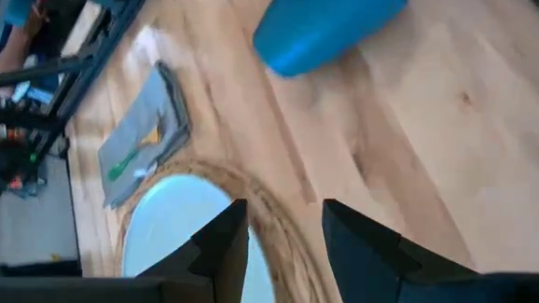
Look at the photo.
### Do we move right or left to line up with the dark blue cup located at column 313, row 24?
Should be right.

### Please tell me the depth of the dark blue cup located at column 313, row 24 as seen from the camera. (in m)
About 0.213 meters from the camera.

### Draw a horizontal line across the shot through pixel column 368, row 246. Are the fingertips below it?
No.

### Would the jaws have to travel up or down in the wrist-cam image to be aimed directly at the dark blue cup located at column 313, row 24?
Up.

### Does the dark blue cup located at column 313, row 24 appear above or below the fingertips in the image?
The dark blue cup located at column 313, row 24 appears above the fingertips in the image.

